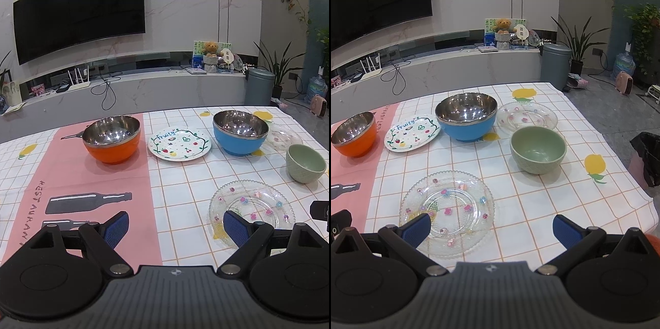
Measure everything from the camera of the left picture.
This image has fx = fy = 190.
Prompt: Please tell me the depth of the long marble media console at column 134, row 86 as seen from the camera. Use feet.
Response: ~4.8 feet

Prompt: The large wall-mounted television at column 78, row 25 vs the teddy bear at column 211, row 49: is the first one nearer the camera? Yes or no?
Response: Yes

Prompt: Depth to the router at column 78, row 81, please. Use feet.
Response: ~4.9 feet

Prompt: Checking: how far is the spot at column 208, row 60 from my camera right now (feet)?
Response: ~5.0 feet

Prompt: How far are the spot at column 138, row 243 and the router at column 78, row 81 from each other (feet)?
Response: ~5.6 feet

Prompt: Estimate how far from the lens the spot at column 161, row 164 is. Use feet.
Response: ~1.3 feet

